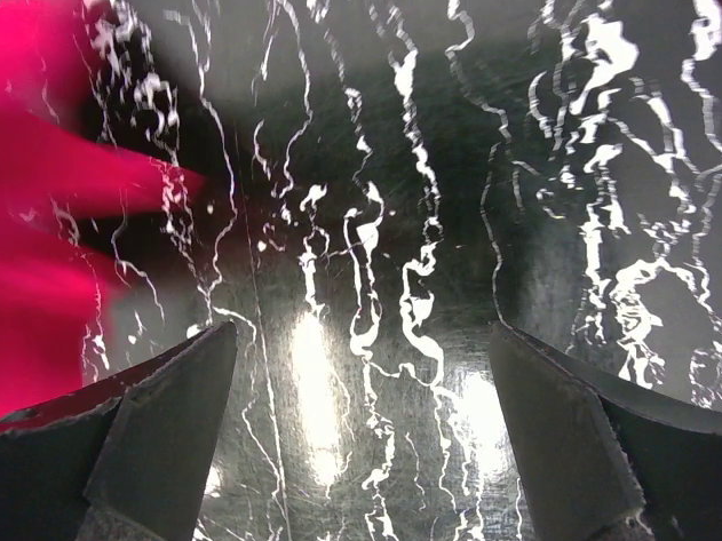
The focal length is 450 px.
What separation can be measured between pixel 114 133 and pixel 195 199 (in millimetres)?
85

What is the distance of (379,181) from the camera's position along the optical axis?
307 mm

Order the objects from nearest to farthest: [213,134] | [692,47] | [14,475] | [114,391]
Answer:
[14,475], [114,391], [692,47], [213,134]

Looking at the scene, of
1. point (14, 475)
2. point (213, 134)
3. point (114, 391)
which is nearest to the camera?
point (14, 475)

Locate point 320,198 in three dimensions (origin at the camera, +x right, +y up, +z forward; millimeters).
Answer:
(-28, 51, 317)

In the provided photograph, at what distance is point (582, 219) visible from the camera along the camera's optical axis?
0.928ft

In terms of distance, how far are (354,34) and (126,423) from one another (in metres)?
0.292

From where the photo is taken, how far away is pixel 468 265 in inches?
11.81

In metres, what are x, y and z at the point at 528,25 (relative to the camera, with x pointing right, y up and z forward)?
(0.105, 0.154, 0.280)

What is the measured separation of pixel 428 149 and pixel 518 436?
0.714 ft

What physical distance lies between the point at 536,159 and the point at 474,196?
45 millimetres

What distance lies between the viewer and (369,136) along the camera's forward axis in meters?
0.306

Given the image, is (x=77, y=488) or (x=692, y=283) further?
(x=692, y=283)

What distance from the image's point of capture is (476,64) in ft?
0.945

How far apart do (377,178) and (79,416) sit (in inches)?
10.05

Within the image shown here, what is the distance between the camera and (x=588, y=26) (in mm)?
273

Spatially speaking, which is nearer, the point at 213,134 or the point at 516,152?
the point at 516,152

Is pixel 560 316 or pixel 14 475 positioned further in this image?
pixel 560 316

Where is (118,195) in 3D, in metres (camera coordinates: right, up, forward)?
(-0.189, 0.059, 0.350)

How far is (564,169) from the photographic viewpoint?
11.12 inches

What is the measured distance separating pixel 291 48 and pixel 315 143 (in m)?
0.068

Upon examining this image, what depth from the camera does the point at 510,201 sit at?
29.1cm

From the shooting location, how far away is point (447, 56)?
291 mm
